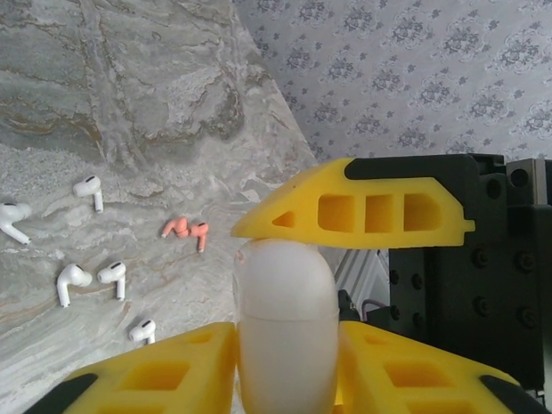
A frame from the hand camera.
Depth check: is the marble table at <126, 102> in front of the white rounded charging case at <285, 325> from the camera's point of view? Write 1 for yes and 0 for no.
0

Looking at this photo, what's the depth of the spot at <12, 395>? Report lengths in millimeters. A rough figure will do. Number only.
231

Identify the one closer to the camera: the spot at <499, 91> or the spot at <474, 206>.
spot at <474, 206>

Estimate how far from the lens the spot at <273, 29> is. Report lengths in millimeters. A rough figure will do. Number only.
671

